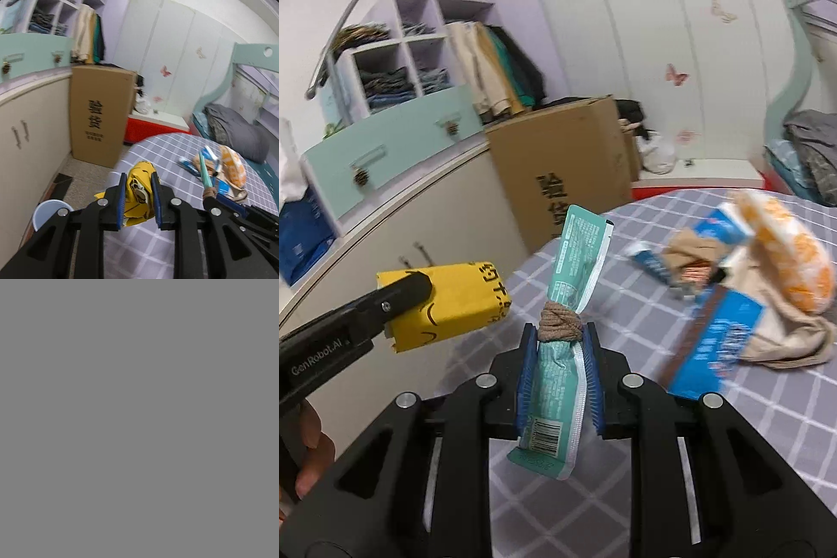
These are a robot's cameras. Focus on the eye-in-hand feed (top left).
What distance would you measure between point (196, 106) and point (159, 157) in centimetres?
145.4

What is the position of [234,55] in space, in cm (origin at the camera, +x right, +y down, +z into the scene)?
(118.3, -104.8, 105.5)

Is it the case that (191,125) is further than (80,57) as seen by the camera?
Yes

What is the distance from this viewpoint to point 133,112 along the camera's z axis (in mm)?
1345

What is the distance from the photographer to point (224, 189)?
23.9 cm

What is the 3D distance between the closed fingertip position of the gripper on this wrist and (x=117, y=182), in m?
0.119

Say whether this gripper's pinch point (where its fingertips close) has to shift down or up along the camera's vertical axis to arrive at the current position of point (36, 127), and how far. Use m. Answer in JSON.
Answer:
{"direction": "up", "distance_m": 0.107}

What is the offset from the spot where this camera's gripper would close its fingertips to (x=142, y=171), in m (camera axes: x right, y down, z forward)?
(0.004, -0.011, -0.019)

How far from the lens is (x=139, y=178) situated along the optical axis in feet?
0.318

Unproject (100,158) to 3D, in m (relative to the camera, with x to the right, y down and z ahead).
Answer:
(-0.342, 0.169, 1.123)

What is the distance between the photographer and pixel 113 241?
140mm

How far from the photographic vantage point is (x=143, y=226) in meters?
0.170

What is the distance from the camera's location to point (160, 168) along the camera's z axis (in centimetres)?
29.1

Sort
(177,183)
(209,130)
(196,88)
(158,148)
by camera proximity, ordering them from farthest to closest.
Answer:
(196,88) → (209,130) → (158,148) → (177,183)

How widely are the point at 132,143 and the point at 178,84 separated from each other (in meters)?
0.896

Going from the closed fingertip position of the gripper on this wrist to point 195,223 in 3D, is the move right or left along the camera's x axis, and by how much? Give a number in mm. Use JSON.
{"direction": "right", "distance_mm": 31}

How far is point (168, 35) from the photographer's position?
43.72 inches

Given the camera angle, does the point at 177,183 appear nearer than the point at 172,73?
Yes

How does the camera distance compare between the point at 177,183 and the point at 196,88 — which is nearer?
the point at 177,183

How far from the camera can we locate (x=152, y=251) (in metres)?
0.137

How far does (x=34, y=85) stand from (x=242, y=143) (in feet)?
5.326

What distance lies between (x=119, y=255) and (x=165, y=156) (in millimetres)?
254

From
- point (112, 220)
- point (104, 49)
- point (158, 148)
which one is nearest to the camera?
point (112, 220)

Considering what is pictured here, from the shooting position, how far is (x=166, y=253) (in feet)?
0.444

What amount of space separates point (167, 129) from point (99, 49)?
1.022 metres

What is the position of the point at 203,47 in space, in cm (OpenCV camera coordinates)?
(75.4, -108.7, 113.1)

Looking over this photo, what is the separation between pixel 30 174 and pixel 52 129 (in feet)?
1.097
